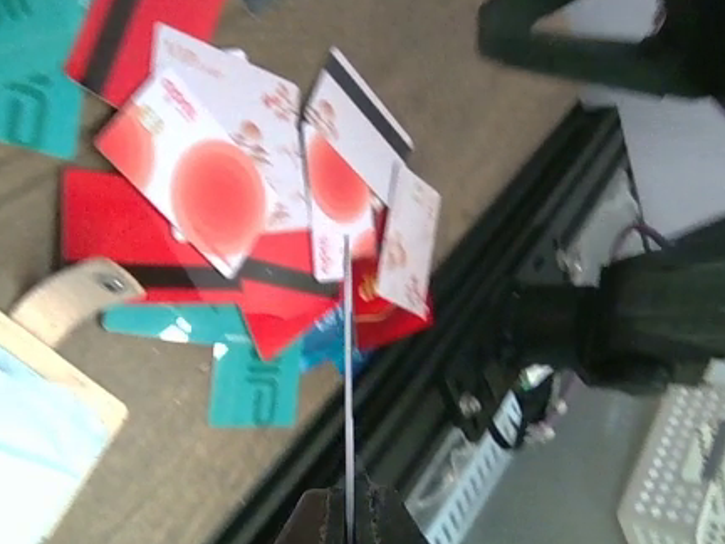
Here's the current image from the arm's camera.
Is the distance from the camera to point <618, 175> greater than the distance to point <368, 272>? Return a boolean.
true

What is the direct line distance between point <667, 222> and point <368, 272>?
~19.3 inches

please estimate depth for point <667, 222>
I'd estimate 29.3 inches.

